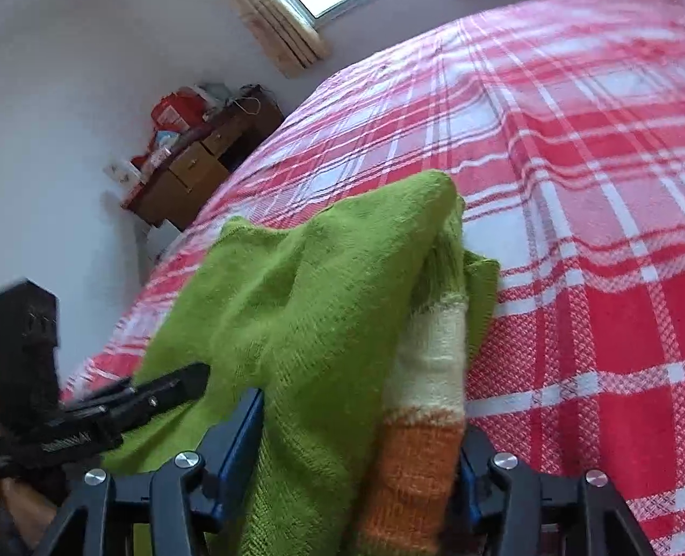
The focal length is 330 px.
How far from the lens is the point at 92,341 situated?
4.822 feet

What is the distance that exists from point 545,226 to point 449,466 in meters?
0.110

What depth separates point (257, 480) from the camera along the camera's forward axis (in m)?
0.080

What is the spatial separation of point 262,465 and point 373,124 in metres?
0.394

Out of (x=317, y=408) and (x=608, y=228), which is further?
(x=608, y=228)

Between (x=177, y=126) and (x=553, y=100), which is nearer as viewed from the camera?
(x=553, y=100)

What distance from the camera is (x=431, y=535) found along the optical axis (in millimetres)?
64

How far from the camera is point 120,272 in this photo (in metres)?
1.695

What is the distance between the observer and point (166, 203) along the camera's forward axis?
1.668 metres

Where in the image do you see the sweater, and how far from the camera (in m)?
[308, 316], 0.102 m

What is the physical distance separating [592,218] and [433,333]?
0.098m

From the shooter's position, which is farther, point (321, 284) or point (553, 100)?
point (553, 100)

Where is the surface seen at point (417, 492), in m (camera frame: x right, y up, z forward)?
(0.019, -0.054, 0.070)

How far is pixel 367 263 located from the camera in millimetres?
102

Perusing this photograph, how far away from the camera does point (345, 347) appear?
89mm

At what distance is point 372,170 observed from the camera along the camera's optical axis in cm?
27.6

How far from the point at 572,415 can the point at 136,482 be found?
123 millimetres

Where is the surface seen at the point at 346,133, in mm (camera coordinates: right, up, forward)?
(5, 193, 412)
